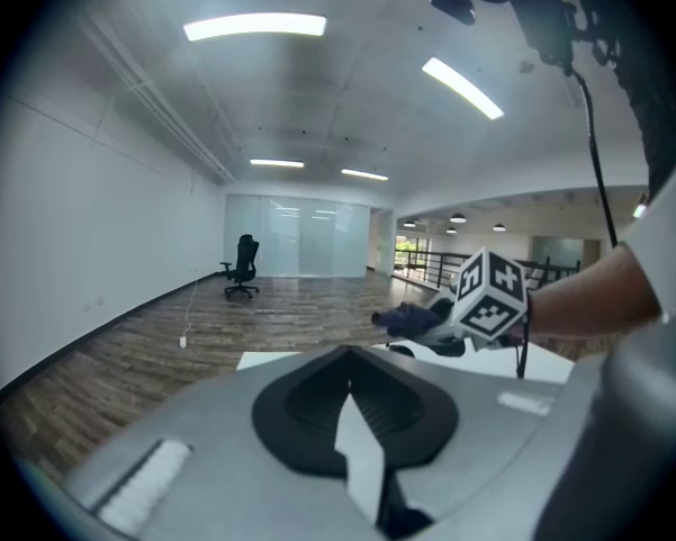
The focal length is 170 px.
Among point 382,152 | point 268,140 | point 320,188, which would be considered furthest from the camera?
point 320,188

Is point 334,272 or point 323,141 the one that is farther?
point 334,272

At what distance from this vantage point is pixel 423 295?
10.951 feet

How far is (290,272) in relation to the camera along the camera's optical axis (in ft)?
14.521

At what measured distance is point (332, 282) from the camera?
4.072 m

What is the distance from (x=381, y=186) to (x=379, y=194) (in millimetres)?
265

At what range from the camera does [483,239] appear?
418.0 cm

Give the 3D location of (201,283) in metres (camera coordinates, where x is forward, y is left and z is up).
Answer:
(3.038, 2.854, -0.300)

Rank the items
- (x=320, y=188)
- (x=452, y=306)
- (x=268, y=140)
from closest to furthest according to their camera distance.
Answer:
(x=452, y=306)
(x=268, y=140)
(x=320, y=188)

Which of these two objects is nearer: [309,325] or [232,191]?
[309,325]

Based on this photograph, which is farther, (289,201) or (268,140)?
(289,201)

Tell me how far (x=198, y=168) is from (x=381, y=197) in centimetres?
467.0

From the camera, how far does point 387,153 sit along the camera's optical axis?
11.865 ft

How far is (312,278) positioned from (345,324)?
99.81 inches

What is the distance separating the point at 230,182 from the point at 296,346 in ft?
14.251

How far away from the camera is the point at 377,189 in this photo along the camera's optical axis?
4.632m

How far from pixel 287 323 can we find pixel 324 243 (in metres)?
2.902

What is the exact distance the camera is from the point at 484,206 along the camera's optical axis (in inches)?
153.10

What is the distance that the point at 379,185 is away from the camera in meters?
4.624

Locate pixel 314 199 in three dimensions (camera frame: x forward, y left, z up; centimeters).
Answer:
(429.4, 63.7, 188.8)

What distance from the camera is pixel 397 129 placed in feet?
8.959

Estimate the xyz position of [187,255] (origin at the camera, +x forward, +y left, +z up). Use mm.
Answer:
(2658, 2898, 259)

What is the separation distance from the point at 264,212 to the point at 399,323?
453.0cm
